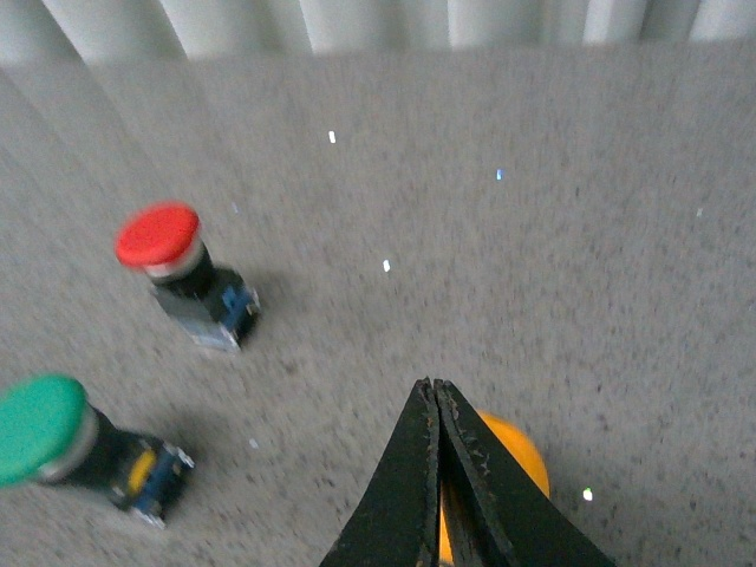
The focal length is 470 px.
Operator: How long would a straight line from the red button located at column 156, row 236 to the green button located at column 43, row 408 be?
(A) 5cm
(B) 8cm
Robot: (B)
Operator: What does the red button located at column 156, row 236 measure across?
(A) 2cm
(B) 4cm
Robot: (B)
Operator: Say the depth of the green button located at column 43, row 408.
(A) 23cm
(B) 7cm
(C) 11cm
(D) 16cm
Robot: (D)
